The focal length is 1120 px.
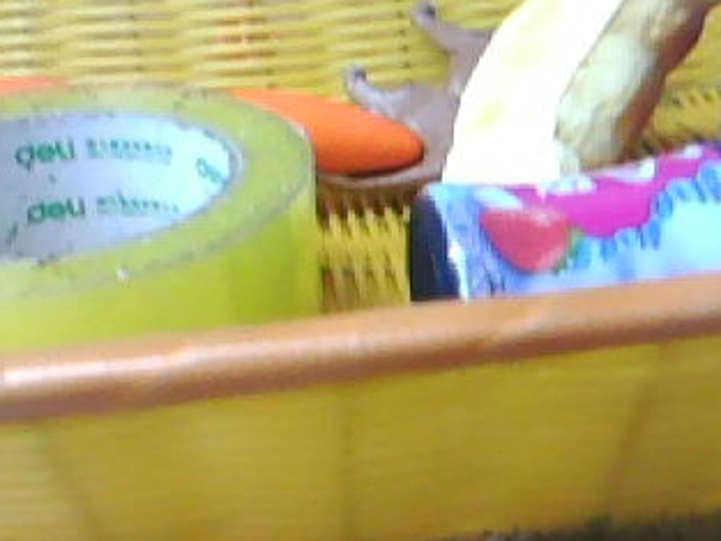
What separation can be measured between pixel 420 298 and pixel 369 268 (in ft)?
0.24

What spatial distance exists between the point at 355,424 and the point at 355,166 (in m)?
0.18

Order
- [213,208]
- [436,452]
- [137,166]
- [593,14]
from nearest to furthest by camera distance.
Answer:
[436,452]
[213,208]
[137,166]
[593,14]

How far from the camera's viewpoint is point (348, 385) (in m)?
0.15

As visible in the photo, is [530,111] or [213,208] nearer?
[213,208]

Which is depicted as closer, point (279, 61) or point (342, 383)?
point (342, 383)

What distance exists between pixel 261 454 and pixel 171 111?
126 millimetres

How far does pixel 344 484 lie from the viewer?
0.18 metres

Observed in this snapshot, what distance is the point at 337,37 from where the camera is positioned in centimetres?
40.1

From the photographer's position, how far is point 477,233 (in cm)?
21.7

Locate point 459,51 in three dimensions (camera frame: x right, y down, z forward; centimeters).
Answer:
(3.2, -7.0, 36.8)

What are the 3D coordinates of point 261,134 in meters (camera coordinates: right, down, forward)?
(-0.022, -0.030, 0.254)

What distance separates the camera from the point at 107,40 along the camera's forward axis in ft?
1.30

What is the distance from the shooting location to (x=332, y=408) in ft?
0.52

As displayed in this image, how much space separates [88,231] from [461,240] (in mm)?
113

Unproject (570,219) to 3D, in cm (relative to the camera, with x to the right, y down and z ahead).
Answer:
(4.1, -1.0, 22.0)

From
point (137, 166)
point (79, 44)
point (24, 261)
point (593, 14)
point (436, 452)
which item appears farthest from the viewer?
point (79, 44)

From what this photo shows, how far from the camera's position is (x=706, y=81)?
0.41m

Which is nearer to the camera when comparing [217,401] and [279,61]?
[217,401]

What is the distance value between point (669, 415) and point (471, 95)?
169 mm

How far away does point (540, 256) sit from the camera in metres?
0.22

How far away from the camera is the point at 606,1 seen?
0.30 m

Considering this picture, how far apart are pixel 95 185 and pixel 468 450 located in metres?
0.14
